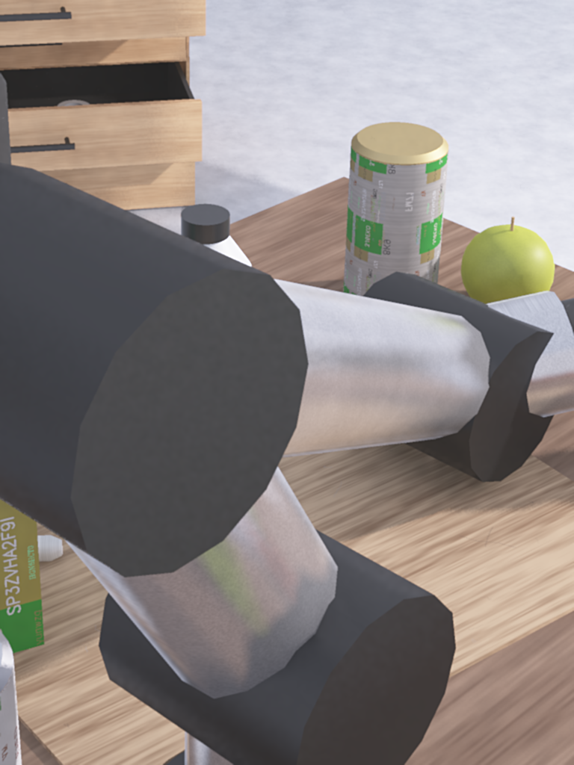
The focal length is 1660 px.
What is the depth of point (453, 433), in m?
0.930
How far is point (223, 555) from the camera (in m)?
0.534
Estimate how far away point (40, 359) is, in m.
0.444
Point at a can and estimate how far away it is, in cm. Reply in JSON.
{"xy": [394, 204], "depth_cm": 110.5}
